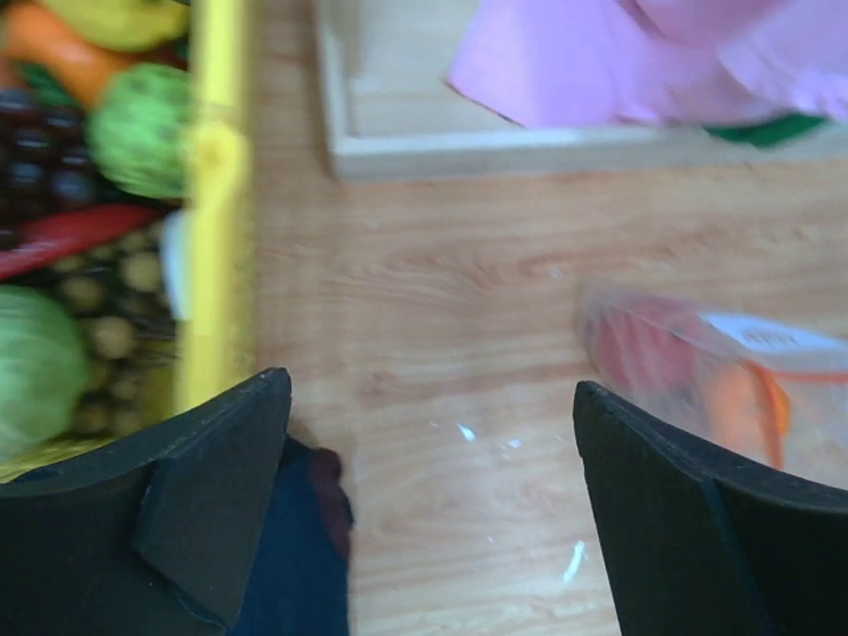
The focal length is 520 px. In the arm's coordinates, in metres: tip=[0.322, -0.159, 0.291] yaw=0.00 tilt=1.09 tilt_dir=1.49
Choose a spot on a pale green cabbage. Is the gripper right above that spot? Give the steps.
Pale green cabbage: at (45, 365)
Where the gripper would land: (382, 414)
Error right in the picture: about -0.189 m
Error up in the picture: about 0.018 m
Picture right, in the arm's axes = (cos(yaw), sin(yaw)) = (cos(0.00), sin(0.00)) = (1.000, 0.000)
Picture up, in the arm's axes = (-sin(yaw), cos(yaw)) = (0.000, 1.000)
Move = error right * picture right + error up * picture up = -0.189 * (1.000, 0.000) + 0.018 * (0.000, 1.000) = (-0.189, 0.018) m
Target = tip + move = (0.322, -0.159) + (-0.189, 0.018) = (0.133, -0.141) m
Length of the move = sqrt((-0.189)^2 + 0.018^2) = 0.190 m
Lined up (within 0.02 m)? 0.190 >= 0.02, so no
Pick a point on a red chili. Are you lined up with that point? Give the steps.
Red chili: at (54, 237)
Where the gripper would land: (382, 414)
Error right in the picture: about -0.200 m
Error up in the picture: about 0.093 m
Picture right, in the arm's axes = (cos(yaw), sin(yaw)) = (cos(0.00), sin(0.00)) = (1.000, 0.000)
Picture up, in the arm's axes = (-sin(yaw), cos(yaw)) = (0.000, 1.000)
Move = error right * picture right + error up * picture up = -0.200 * (1.000, 0.000) + 0.093 * (0.000, 1.000) = (-0.200, 0.093) m
Target = tip + move = (0.322, -0.159) + (-0.200, 0.093) = (0.122, -0.066) m
Length of the move = sqrt((-0.200)^2 + 0.093^2) = 0.221 m
Lined up (within 0.02 m)? 0.221 >= 0.02, so no
